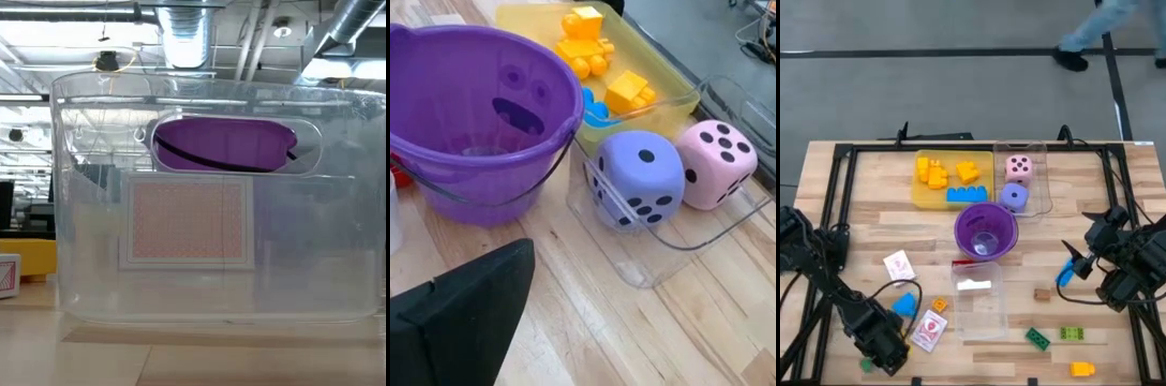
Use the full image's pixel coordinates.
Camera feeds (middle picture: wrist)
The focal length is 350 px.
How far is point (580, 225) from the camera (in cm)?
38.0
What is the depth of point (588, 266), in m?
0.353
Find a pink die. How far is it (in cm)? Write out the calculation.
Position in the image: (716, 161)
Opposite edges: (711, 120), (724, 201)
Size in pixels = sqrt((724 - 711)**2 + (201 - 120)**2) = 82 px
True size ~ 9.7 cm
Distance from the camera = focal length * true size / size in pixels = 350 * 9.7 / 82 = 41.4 cm
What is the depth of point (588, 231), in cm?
37.7
